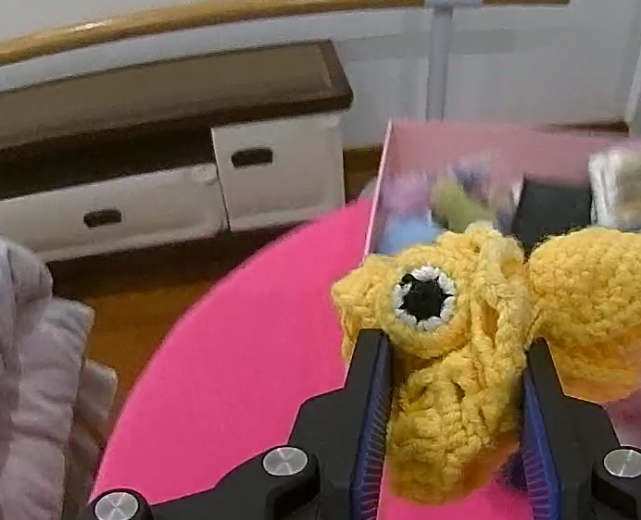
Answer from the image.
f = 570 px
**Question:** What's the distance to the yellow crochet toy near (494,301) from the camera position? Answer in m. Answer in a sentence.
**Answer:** Seen from the camera, the yellow crochet toy near (494,301) lies at a depth of 0.11 m.

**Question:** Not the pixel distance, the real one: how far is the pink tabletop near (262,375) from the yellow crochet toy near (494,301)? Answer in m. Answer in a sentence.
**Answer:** Measured point to point, the pink tabletop near (262,375) and the yellow crochet toy near (494,301) are 0.26 m apart.

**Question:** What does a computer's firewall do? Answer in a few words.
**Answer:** Blocks unwanted network traffic

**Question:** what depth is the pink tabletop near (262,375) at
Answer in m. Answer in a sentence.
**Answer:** Relative to the camera, the pink tabletop near (262,375) sits at a depth of 0.36 m.

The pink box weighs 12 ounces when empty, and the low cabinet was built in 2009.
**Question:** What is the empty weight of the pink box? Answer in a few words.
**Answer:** 12 ounces

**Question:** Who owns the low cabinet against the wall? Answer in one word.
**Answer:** Unknown

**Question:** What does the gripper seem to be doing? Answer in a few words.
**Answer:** Picking up or moving a yellow crocheted toy

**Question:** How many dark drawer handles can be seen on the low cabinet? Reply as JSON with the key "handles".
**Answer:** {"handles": 2}

